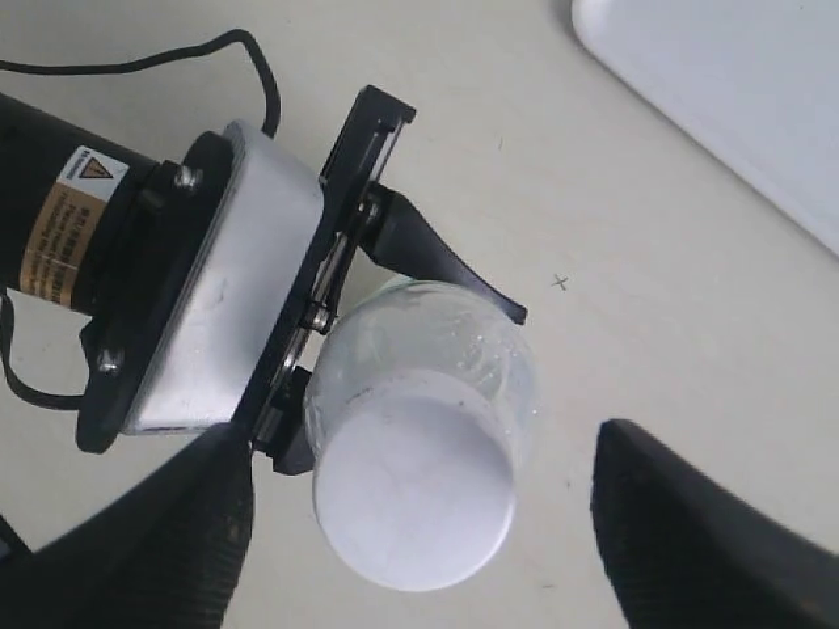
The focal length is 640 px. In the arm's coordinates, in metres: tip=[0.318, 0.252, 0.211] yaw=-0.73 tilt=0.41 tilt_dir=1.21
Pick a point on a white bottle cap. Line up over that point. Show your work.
White bottle cap: at (414, 488)
Going straight down, the gripper lands at: (429, 465)
Offset right in the picture ~ -0.003 m
Offset up in the picture ~ -0.004 m
Picture right, in the arm's axes = (cos(yaw), sin(yaw)) = (cos(-0.73), sin(-0.73)) = (0.745, -0.667)
Picture up, in the arm's axes = (-sin(yaw), cos(yaw)) = (0.667, 0.745)
Move = offset right * picture right + offset up * picture up = -0.003 * (0.745, -0.667) + (-0.004) * (0.667, 0.745) = (-0.005, -0.001) m
New position = tip + move = (0.318, 0.252) + (-0.005, -0.001) = (0.313, 0.251) m
Distance to move = sqrt((-0.005)**2 + (-0.001)**2) = 0.005 m
Lined up before moving (within 0.02 m)? 0.005 < 0.02, so yes
